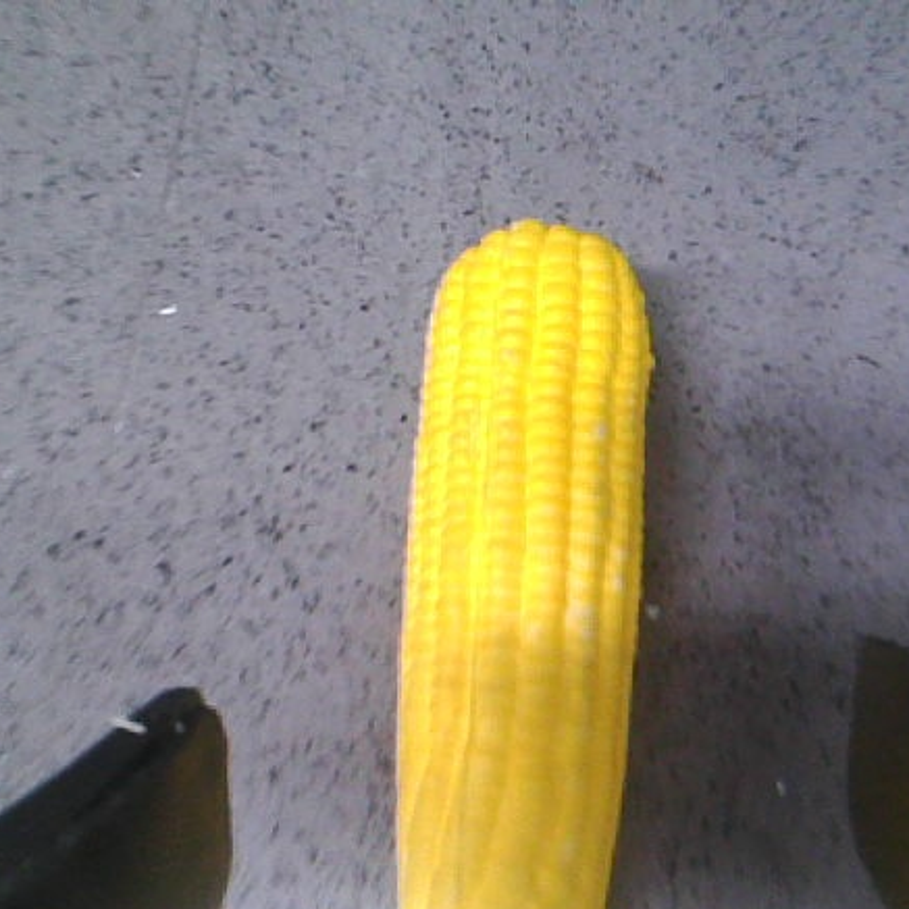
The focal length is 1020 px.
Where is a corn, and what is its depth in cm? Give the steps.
Pixel: (525, 531)
Endpoints: (406, 604), (636, 620)
Size in the image = √((636 − 406)² + (620 − 604)²) = 231 px
True size ≈ 4.7 cm
Depth = focal length × true size / size in the image = 1020 × 4.7 / 231 = 20.8 cm
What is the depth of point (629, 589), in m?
0.209
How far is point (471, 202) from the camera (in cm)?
27.2
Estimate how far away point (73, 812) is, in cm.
8.6
